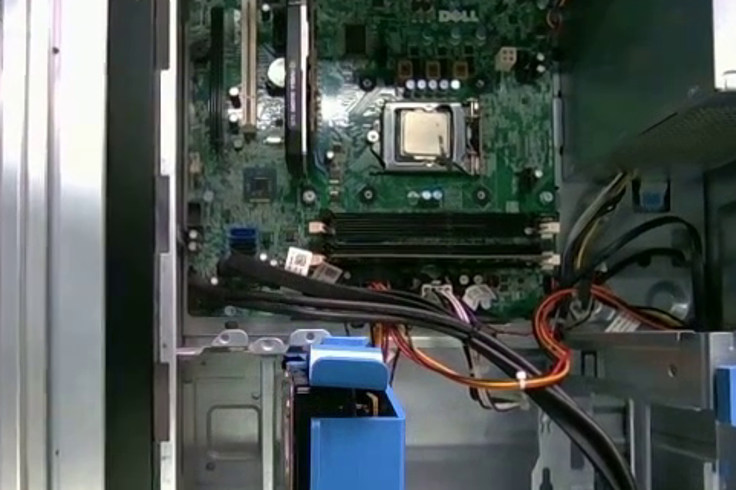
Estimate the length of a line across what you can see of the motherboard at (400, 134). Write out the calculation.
Actual span: about 24.3 cm
Edge pixels: (186, 132), (553, 136)
Apparent span = sqrt((553 - 186)^2 + (136 - 132)^2) = 367 px
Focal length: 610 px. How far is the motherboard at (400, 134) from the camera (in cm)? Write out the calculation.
Distance = focal length * actual span / apparent span = 610 * 24.3 / 367 = 40.4 cm
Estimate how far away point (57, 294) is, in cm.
41.4
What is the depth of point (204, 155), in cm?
39.6
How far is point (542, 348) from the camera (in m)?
0.353
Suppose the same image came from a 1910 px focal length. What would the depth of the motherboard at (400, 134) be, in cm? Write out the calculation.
Distance = focal length * actual span / apparent span = 1910 * 24.3 / 367 = 126.5 cm
